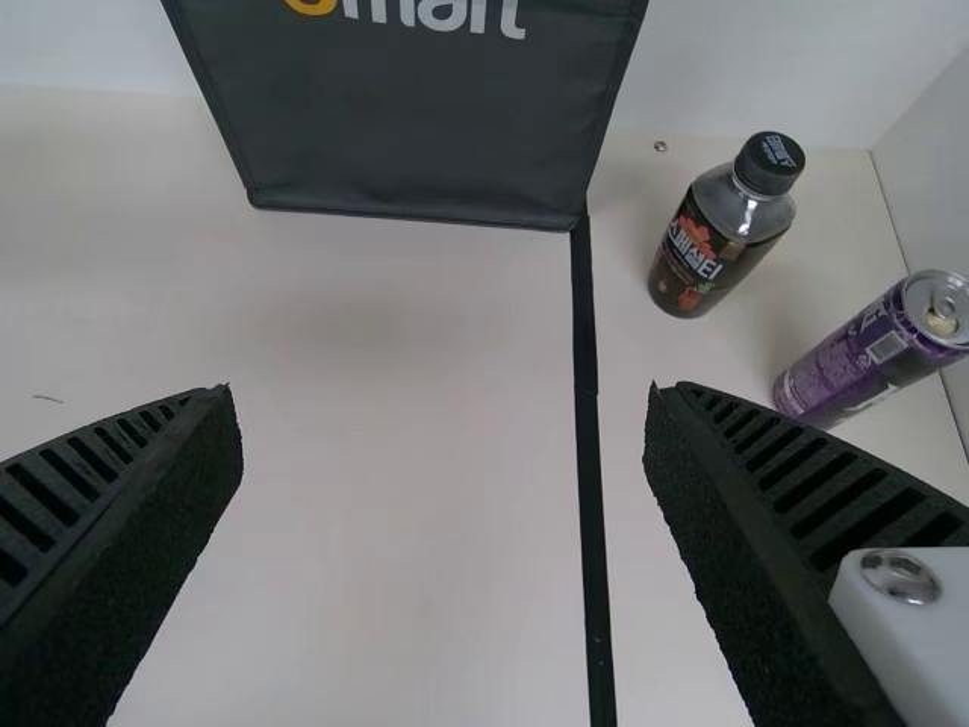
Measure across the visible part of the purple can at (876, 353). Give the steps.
Actual span ≈ 5.5 cm
Opposite edges: (856, 315), (895, 390)
Apparent span = √((895 - 856)² + (390 - 315)²) = 85 px
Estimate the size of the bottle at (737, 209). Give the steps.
Actual span ≈ 16.3 cm
Opposite edges: (655, 301), (796, 144)
Apparent span = √((796 - 655)² + (301 - 144)²) = 211 px
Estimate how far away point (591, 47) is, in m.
0.38
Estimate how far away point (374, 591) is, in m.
0.40
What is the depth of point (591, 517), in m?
0.43
